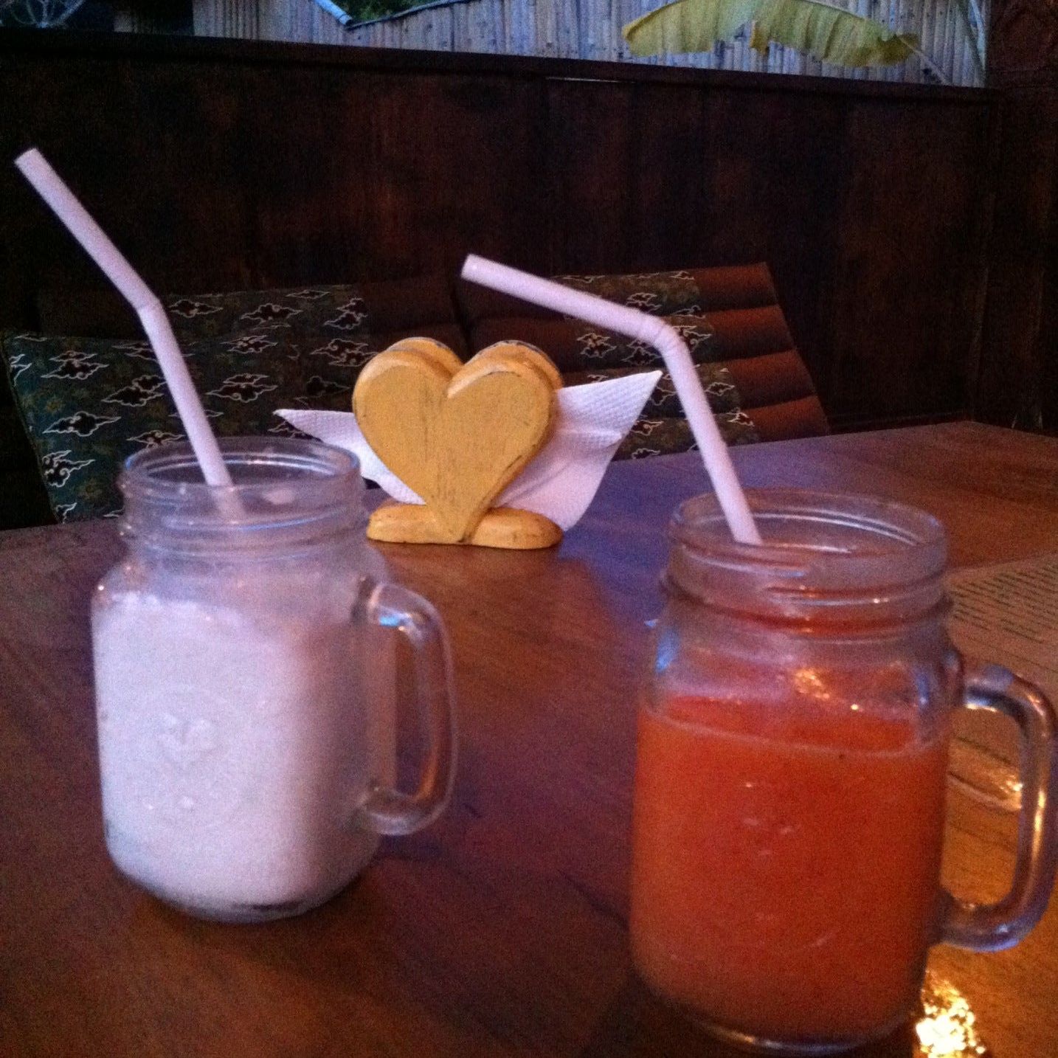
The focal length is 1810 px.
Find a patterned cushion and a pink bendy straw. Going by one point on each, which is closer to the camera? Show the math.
Patterned cushion: pixel (255, 302), depth ≈ 143.1 cm
Pink bendy straw: pixel (139, 302), depth ≈ 49.4 cm
Compare the depths: 49.4 < 143.1
Closer: pink bendy straw
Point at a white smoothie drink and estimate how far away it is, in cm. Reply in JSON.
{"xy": [257, 684], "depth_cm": 47.5}
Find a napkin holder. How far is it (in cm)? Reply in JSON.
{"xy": [458, 440], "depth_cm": 81.1}
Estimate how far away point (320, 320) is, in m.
1.456
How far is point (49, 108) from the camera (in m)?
1.469
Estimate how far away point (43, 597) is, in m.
0.733
